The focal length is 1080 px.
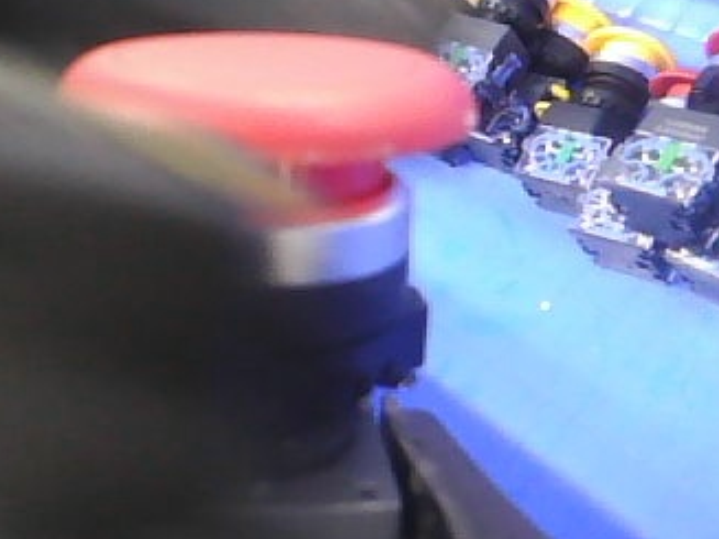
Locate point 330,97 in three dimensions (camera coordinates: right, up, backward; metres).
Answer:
(-0.002, 0.014, -0.087)

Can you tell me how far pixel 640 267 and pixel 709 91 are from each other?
7.0 centimetres

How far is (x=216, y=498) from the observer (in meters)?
0.091

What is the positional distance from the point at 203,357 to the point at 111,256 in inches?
0.46

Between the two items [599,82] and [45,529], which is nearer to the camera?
[45,529]

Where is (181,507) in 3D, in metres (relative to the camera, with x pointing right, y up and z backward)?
(-0.015, -0.020, -0.093)

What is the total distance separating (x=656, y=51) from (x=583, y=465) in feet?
0.562

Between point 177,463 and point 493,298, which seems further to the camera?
point 493,298

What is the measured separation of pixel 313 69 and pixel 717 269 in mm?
328

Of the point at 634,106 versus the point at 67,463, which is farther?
the point at 634,106

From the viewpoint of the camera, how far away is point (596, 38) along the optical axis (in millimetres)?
472

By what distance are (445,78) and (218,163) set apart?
0.072 feet

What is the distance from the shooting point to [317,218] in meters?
0.089

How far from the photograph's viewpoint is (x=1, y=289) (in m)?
0.079

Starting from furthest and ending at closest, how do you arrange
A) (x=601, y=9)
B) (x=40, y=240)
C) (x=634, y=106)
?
(x=601, y=9)
(x=634, y=106)
(x=40, y=240)

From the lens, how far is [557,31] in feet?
1.587

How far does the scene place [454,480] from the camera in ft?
0.324

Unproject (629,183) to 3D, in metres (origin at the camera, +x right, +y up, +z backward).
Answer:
(0.093, 0.030, -0.389)

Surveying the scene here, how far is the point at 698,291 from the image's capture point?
42.0 centimetres

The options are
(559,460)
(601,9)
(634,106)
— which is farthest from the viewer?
(601,9)

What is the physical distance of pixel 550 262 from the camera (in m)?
0.461

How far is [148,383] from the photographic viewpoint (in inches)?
3.35
